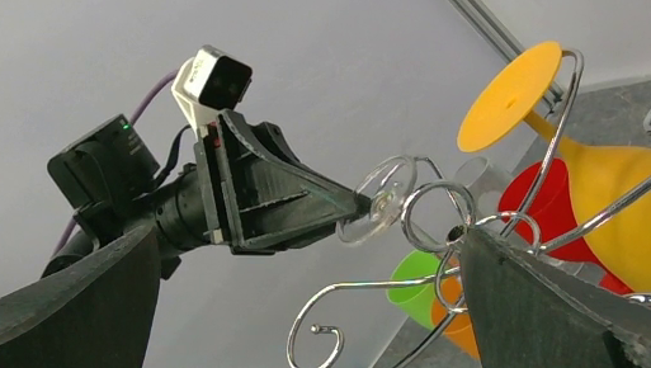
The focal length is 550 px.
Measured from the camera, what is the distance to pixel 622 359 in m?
0.073

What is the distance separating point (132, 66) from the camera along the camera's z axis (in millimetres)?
811

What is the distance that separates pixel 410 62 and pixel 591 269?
0.467m

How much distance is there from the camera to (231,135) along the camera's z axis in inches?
15.17

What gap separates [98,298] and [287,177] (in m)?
0.264

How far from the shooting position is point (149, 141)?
2.698ft

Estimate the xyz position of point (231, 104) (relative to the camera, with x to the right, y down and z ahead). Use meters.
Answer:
(-0.074, -0.063, 0.432)

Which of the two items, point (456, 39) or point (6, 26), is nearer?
point (6, 26)

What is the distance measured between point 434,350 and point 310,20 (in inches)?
21.48

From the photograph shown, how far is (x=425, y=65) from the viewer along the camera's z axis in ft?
3.168

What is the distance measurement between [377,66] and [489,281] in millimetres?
842

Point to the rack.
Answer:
(364,286)

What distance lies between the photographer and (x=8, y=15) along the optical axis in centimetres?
75.5

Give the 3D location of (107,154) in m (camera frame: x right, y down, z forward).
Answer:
(-0.162, -0.022, 0.404)

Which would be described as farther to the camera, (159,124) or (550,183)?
(159,124)

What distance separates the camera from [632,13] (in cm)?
77.3

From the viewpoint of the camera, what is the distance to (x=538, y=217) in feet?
1.718

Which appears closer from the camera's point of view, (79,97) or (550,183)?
(550,183)
